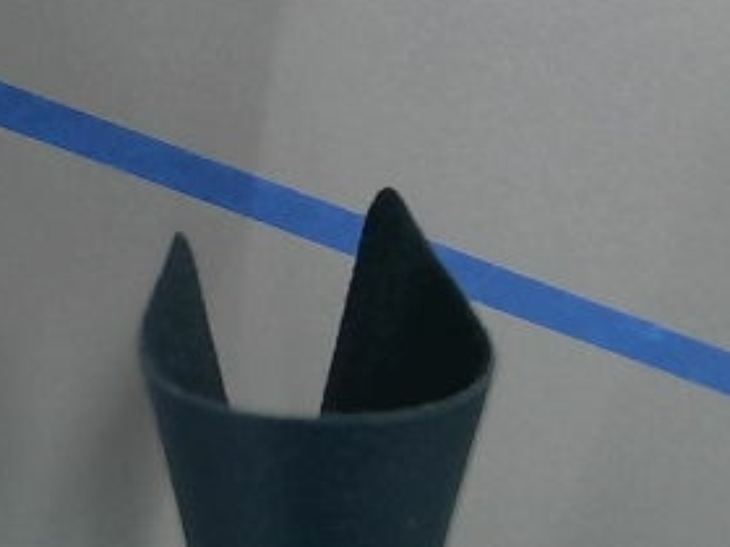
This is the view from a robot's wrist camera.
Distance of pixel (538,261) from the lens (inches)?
11.7 inches
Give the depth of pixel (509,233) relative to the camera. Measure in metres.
0.295 metres
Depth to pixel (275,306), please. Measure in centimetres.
29.1 centimetres
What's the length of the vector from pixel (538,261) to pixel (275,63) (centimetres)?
7.9 centimetres
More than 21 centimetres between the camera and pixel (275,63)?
Yes
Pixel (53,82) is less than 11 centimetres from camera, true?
No
